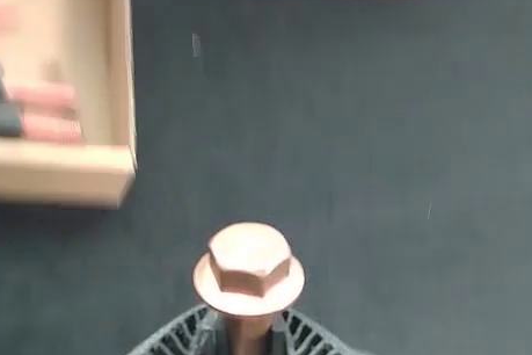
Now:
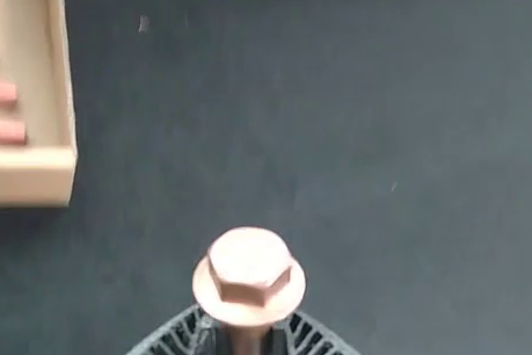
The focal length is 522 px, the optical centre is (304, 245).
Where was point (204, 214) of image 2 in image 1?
hidden
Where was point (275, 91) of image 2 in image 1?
[317, 113]
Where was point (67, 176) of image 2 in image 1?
[121, 177]
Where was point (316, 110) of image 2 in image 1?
[356, 134]
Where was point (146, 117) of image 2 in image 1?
[194, 129]
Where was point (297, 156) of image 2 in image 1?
[336, 175]
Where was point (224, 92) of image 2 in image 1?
[268, 110]
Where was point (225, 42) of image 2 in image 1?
[271, 64]
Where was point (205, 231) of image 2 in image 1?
hidden
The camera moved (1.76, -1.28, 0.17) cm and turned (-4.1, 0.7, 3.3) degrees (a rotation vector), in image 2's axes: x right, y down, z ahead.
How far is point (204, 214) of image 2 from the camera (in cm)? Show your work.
Match in image 1: hidden, so can't triangulate
Depth: about 28.2 cm
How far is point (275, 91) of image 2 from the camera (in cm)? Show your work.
Match in image 1: (317, 113)
Lens distortion: small
With the camera's turn undone = (317, 113) rotated by (4.1, -0.7, -3.3) degrees = (302, 72)
Parallax in x = 302 - 275 = 27 px
Pixels from centre = 302 - 304 = -2 px
Depth = (focal length * move right - pixels from centre * move ahead) / parallax = (522 * 1.76 - (-2) * 0.17) / 27 = (918.72 - (-0.34)) / 27 = 919.06 / 27 = 34.0 cm
